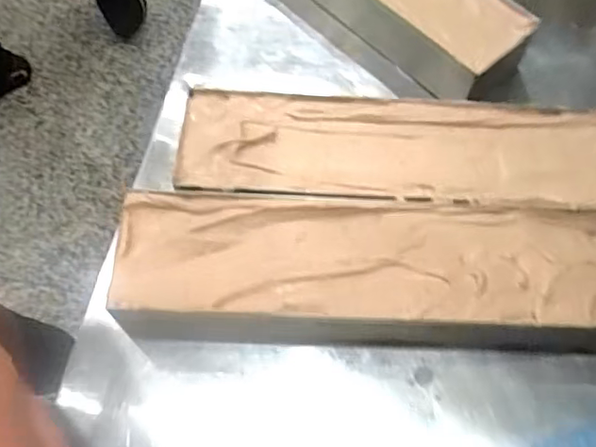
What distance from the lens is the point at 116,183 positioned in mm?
1477

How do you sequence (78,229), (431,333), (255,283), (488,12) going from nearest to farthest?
(255,283)
(431,333)
(488,12)
(78,229)

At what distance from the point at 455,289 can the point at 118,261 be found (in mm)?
255

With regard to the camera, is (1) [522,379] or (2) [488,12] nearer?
(1) [522,379]

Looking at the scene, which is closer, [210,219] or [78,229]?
[210,219]

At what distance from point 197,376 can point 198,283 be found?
0.079m

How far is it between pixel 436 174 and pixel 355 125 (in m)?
0.082

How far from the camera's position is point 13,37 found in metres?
1.689

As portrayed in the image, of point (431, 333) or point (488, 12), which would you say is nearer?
point (431, 333)

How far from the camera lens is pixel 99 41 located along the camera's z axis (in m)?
1.688

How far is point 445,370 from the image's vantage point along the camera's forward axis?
45.8 centimetres

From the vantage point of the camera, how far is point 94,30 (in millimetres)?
1713

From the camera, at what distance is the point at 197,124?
0.491 metres

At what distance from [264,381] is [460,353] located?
16.1 centimetres

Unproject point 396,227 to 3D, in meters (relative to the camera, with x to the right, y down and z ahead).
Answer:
(0.078, 0.003, 0.452)

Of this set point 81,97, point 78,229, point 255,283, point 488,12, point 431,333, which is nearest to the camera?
point 255,283

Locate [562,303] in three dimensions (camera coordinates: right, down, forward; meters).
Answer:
(0.196, 0.059, 0.422)

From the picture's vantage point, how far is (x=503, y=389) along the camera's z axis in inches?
17.85

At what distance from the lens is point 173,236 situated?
44.7 centimetres

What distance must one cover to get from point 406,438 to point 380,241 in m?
0.153

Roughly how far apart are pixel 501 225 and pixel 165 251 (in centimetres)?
26.6

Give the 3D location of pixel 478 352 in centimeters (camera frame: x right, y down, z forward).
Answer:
(14.8, 10.5, 46.6)

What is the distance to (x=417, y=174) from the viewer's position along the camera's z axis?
0.471 meters
